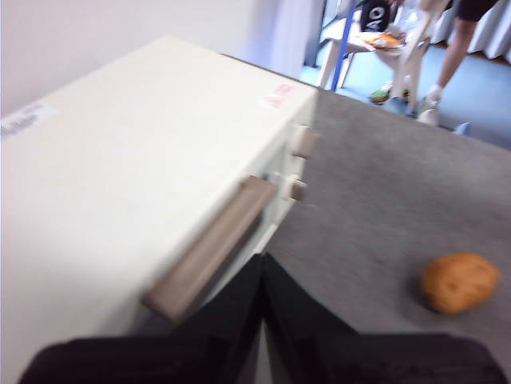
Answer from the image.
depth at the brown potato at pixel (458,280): 41.1 centimeters
